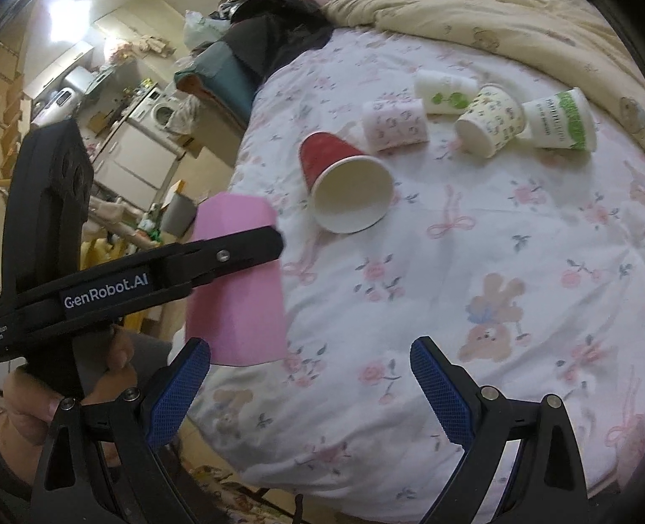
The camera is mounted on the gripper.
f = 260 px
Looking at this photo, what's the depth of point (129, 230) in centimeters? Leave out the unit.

124.7

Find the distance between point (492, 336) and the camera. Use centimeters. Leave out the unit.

16.5

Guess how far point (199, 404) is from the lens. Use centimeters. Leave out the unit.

25.0

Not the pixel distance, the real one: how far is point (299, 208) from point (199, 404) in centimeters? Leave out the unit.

27.9

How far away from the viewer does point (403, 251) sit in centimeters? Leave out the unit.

24.3

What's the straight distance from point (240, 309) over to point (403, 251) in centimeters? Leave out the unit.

17.2

